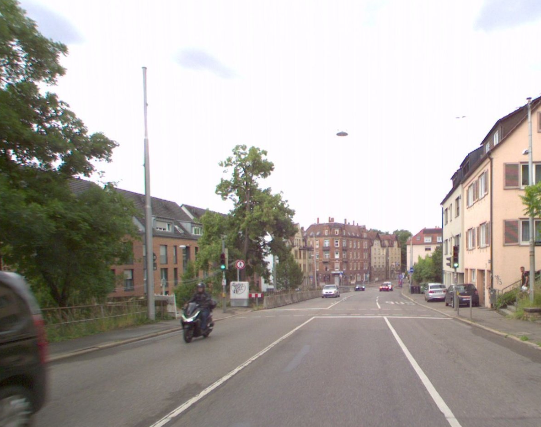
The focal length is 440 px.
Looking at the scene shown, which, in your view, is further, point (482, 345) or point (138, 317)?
point (138, 317)

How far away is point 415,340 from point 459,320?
7770mm

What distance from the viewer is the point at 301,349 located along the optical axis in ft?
34.3

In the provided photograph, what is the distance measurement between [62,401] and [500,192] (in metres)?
22.2

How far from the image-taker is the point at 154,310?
20088 mm

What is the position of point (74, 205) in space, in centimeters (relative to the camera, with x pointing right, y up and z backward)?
(-651, 13, -1724)

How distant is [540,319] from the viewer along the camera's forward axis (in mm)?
14230

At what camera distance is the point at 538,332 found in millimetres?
11489

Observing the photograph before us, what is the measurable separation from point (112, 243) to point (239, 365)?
35.9ft

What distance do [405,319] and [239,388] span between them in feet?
43.4

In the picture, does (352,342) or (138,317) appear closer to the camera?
(352,342)

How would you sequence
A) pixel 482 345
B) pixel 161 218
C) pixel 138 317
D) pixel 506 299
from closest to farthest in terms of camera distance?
pixel 482 345 < pixel 138 317 < pixel 506 299 < pixel 161 218

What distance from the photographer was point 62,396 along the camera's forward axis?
5.25 metres

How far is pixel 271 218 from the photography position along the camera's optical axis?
35.4 metres

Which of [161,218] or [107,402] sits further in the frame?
[161,218]

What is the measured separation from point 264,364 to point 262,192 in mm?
31145

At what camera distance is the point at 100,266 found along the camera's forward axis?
58.7 ft

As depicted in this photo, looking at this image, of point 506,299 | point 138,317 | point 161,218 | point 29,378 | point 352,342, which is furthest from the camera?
point 161,218

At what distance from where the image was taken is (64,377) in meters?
5.41

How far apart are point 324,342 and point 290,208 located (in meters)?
28.8

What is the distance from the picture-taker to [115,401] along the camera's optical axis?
6366 millimetres

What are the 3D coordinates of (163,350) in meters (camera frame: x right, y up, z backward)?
(-2.60, -3.41, -11.47)

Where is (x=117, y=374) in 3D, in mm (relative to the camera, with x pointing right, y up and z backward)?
(-2698, -2913, -8431)
